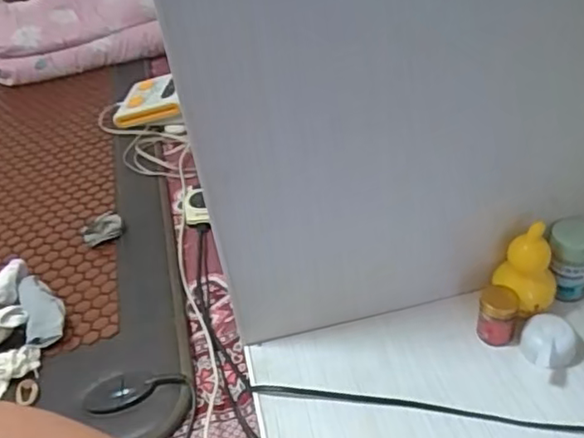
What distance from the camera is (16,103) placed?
1883 mm

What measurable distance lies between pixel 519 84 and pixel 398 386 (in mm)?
310

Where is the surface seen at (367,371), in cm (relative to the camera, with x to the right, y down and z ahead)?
(7.6, 15.4, 61.1)

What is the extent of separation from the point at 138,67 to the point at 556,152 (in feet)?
5.110

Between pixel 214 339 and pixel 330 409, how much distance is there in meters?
0.510

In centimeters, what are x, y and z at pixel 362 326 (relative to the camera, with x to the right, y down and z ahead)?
(7.8, 11.7, 66.1)

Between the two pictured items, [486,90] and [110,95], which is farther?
[110,95]

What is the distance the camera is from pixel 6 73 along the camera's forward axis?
6.060ft

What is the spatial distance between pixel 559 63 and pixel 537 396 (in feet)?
1.027

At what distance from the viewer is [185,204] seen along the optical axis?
1.363 meters

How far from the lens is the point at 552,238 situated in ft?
2.056

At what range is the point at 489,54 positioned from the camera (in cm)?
51.4

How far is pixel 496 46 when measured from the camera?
51.8 centimetres

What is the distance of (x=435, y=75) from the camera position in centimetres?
51.2

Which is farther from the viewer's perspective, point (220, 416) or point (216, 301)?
point (216, 301)

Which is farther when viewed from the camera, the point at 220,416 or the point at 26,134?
the point at 26,134

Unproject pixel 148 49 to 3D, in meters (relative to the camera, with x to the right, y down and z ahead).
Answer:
(-0.433, -0.513, 1.905)

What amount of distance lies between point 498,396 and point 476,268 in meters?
0.156

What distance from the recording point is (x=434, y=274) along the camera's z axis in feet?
2.208

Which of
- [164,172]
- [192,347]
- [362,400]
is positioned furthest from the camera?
[164,172]

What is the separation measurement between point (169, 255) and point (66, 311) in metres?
0.229

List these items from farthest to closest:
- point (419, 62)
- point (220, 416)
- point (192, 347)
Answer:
point (192, 347)
point (220, 416)
point (419, 62)

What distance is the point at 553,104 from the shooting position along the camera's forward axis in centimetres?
57.8
